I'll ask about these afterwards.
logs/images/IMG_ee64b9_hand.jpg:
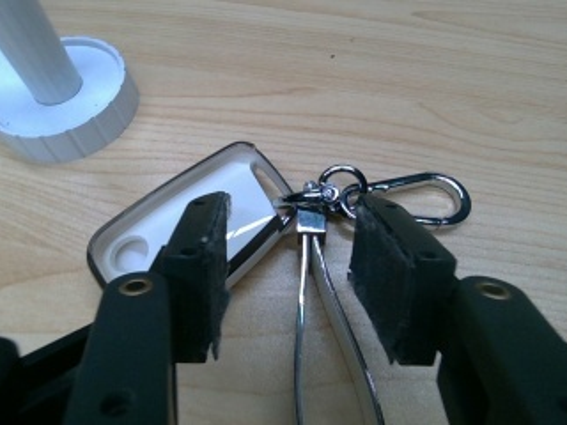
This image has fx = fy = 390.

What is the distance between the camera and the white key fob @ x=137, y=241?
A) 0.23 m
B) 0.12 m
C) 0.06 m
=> B
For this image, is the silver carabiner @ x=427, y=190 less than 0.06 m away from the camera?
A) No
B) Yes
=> A
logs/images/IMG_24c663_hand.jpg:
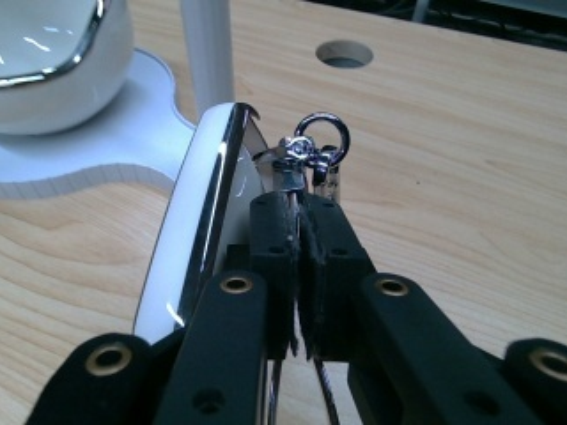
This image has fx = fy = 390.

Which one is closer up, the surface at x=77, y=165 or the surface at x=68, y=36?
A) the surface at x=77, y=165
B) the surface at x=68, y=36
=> A
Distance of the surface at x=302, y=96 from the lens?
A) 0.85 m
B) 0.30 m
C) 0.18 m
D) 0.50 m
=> B
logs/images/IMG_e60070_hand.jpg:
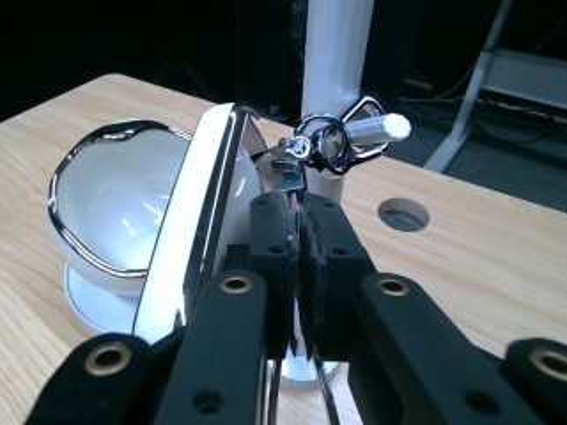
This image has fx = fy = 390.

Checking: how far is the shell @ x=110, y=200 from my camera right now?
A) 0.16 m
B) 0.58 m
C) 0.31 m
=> C
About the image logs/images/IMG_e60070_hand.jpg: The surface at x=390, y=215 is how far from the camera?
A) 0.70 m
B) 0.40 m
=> B
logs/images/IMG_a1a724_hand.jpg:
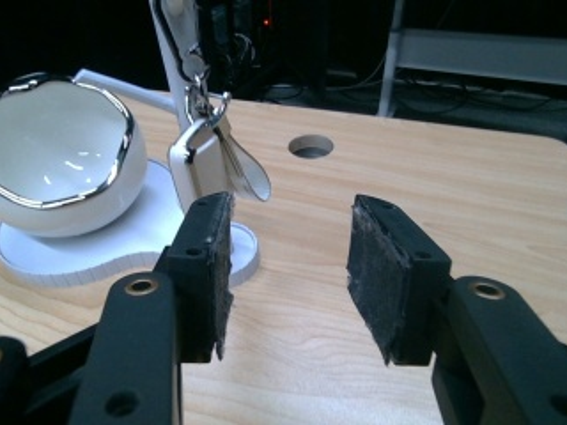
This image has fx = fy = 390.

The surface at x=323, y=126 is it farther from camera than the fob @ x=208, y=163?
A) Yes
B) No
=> A
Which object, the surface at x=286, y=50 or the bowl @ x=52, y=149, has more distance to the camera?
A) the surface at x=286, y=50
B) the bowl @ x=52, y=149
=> A
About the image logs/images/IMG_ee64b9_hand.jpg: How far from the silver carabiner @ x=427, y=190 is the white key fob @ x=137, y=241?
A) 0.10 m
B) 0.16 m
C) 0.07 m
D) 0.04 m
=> A
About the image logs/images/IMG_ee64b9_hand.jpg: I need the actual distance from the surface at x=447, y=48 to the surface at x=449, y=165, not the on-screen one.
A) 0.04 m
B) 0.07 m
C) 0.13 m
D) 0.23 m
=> B
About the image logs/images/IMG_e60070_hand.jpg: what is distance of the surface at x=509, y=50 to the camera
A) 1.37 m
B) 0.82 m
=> A
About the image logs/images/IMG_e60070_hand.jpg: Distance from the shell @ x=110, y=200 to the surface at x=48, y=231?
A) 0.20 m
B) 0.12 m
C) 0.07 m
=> B
